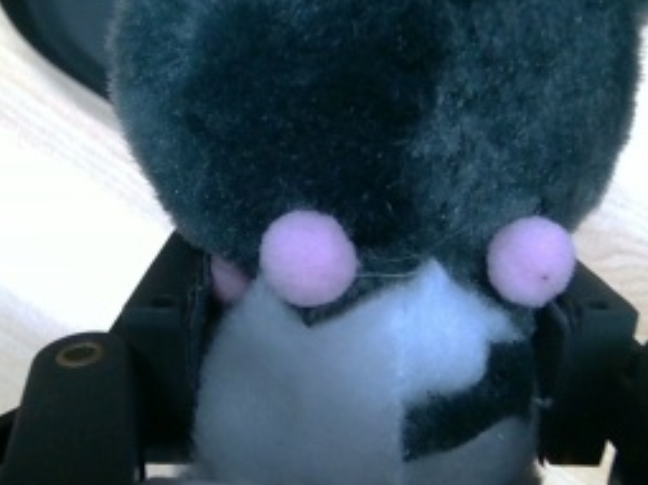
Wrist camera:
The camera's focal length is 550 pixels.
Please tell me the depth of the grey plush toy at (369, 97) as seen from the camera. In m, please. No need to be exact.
0.06 m

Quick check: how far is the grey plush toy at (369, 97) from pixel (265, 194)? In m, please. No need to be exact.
0.02 m

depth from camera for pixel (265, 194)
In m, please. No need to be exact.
0.07 m

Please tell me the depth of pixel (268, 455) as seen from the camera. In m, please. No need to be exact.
0.07 m

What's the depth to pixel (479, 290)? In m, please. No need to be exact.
0.08 m

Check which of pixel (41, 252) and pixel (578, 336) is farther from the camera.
pixel (41, 252)

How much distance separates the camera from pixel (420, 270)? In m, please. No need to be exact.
0.07 m

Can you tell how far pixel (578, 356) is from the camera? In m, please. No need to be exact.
0.08 m

